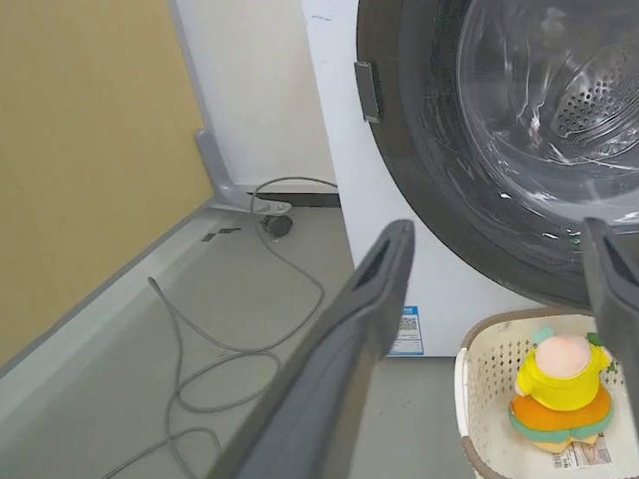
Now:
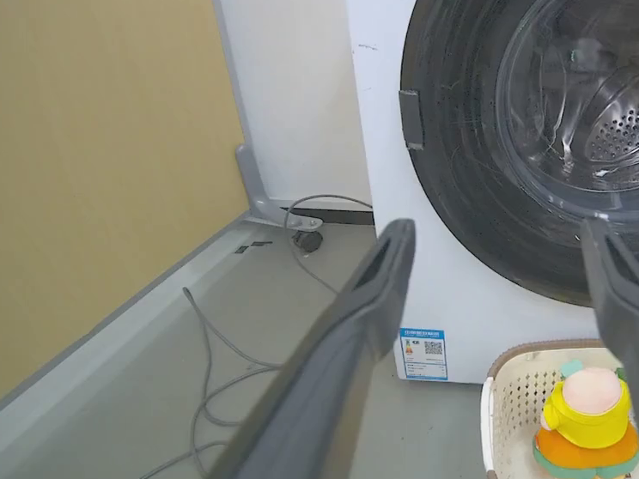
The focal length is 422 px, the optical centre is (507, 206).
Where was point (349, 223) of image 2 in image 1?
[319, 206]
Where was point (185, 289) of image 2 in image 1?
[151, 279]
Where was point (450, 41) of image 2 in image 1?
[406, 10]
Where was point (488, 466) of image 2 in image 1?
[462, 432]
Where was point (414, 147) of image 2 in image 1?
[371, 120]
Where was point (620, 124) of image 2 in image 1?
[588, 97]
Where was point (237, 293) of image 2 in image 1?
[205, 281]
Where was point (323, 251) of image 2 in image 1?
[293, 235]
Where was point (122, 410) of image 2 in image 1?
[92, 404]
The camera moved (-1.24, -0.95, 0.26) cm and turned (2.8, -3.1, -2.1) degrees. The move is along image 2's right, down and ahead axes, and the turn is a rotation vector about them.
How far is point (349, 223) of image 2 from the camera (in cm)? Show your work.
Match in image 1: (319, 206)
Lens distortion: small
With the camera's turn undone = (319, 206) rotated by (-2.8, 3.1, 2.1) degrees = (345, 220)
Parallax in x = 345 − 349 = -4 px, too small to triangulate
Depth by eye ≈ 119.6 cm
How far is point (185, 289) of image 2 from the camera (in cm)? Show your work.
Match in image 1: (151, 279)
Lens distortion: too large to triangulate
Depth by eye ≈ 91.0 cm
